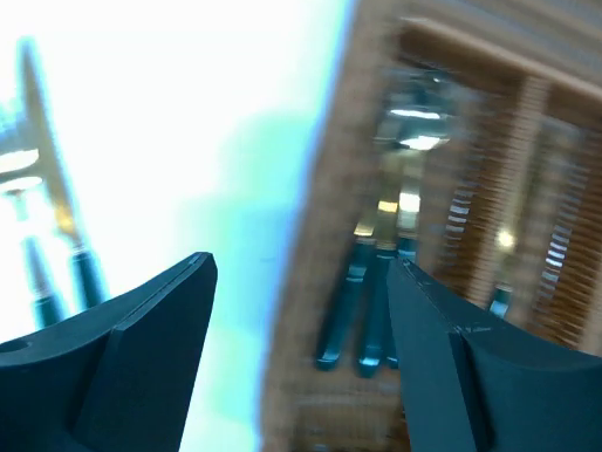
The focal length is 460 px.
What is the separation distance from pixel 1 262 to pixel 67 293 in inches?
1.42

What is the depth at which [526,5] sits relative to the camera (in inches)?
11.28

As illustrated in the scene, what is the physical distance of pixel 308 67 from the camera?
0.269 metres

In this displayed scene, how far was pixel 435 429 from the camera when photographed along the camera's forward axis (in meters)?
0.089

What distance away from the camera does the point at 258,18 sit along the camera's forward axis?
258mm

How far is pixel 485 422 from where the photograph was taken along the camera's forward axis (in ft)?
0.206

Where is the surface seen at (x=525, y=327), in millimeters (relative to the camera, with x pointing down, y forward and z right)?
(72, 322, 159)

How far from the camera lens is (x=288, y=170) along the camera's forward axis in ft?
0.904

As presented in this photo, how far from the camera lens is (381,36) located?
21.6 centimetres

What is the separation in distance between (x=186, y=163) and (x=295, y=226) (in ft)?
0.242

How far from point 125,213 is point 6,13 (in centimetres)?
11.5

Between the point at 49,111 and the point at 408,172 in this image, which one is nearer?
the point at 49,111

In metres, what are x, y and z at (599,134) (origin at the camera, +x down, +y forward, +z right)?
(-0.061, 0.294, 0.198)

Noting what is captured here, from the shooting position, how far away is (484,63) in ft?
0.797

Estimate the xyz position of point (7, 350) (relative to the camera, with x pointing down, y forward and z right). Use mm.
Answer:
(19, 73, -45)

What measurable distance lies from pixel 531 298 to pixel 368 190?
0.482 ft

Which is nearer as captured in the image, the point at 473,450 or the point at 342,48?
the point at 473,450

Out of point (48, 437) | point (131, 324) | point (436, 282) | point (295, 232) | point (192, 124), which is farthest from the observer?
point (295, 232)

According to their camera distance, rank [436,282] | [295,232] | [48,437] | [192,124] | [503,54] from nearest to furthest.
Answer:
[48,437]
[436,282]
[503,54]
[192,124]
[295,232]

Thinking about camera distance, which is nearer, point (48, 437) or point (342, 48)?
point (48, 437)

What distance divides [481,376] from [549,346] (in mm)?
21

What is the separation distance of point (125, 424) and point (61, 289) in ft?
0.650

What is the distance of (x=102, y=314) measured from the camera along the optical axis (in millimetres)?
94
